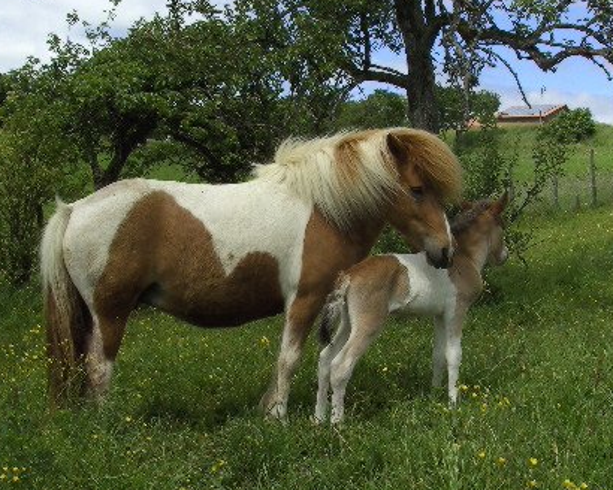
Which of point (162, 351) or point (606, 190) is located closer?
point (162, 351)

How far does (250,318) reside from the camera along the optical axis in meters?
6.10

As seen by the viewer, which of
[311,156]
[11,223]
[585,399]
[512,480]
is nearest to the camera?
[512,480]

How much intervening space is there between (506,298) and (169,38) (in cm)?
685

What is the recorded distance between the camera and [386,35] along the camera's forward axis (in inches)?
511

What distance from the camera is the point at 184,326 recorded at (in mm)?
10837

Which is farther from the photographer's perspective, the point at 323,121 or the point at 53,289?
the point at 323,121

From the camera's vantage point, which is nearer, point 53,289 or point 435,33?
point 53,289

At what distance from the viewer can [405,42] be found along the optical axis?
12386 mm

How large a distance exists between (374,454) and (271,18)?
347 inches

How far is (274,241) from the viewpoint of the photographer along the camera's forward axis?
5853mm

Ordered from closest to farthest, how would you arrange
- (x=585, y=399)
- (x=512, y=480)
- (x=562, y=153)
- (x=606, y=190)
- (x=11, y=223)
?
1. (x=512, y=480)
2. (x=585, y=399)
3. (x=562, y=153)
4. (x=11, y=223)
5. (x=606, y=190)

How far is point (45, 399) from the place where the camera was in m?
5.84

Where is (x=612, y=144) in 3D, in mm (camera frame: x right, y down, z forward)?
(21647, -7135, 56876)

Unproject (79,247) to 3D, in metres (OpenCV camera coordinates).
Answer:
(-1.59, 0.02, 5.66)

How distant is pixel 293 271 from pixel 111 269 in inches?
51.3

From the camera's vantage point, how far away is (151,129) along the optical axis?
15.5m

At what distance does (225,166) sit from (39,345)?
5937 mm

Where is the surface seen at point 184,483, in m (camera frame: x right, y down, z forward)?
(-0.69, 1.36, 4.54)

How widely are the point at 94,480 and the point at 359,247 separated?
2.76 metres

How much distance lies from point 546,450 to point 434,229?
237 centimetres

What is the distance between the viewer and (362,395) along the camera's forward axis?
626 centimetres

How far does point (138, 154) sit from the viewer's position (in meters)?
16.8
